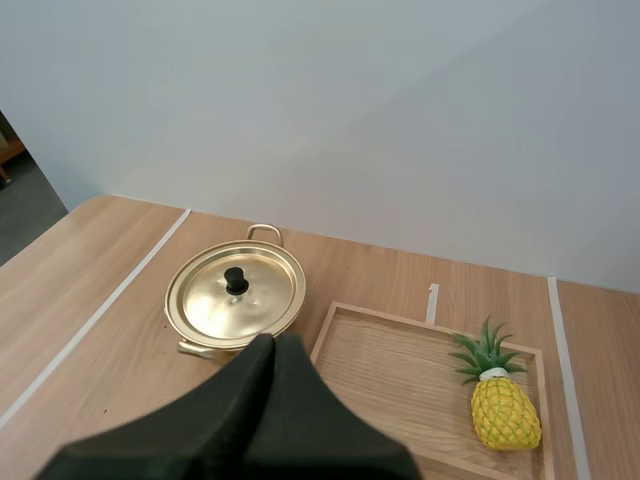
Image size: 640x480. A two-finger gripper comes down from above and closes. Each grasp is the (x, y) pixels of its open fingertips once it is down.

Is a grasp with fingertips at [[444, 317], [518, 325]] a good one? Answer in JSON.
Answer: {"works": false, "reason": "misses"}

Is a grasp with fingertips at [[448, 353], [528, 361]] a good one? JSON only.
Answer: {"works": true}

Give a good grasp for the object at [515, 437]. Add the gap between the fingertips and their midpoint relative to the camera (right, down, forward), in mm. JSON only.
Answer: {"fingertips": [[451, 400], [532, 394]], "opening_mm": 87, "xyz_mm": [178, 162, 404]}

